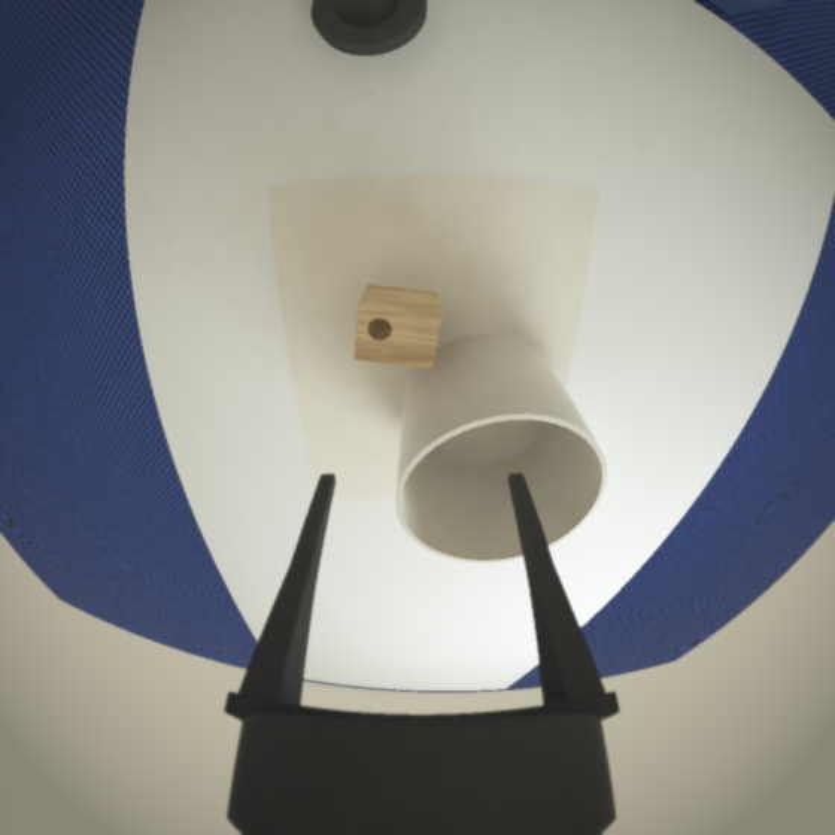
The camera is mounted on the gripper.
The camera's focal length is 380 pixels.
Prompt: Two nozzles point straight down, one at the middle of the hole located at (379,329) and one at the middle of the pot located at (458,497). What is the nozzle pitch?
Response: 14.8 cm

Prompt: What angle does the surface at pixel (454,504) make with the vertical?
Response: 1 degree

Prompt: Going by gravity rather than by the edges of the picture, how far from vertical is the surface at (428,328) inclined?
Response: 90 degrees

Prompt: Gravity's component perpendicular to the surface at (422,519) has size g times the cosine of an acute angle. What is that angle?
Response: 90 degrees

